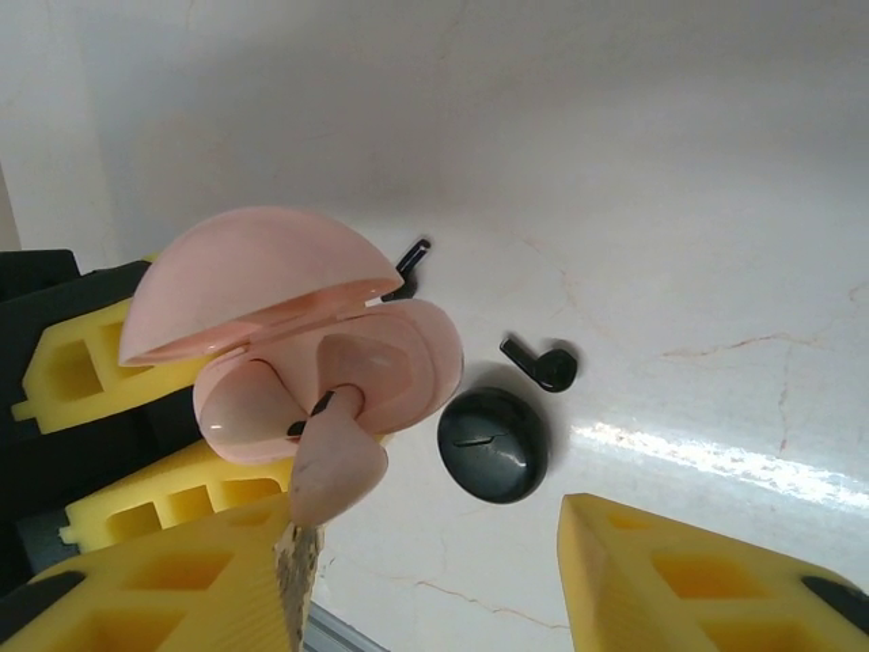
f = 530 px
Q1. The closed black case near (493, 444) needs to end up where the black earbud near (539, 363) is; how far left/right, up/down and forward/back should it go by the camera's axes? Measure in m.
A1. 0.017 to the right, then 0.033 up, then 0.007 back

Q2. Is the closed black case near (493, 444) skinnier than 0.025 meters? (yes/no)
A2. no

